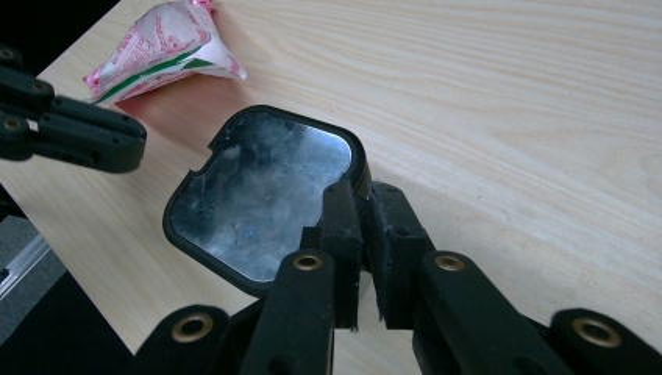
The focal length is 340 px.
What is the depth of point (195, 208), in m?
0.14
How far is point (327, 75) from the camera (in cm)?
28.0
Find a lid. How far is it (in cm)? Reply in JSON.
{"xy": [263, 191], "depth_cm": 13.5}
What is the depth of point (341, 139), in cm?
12.4
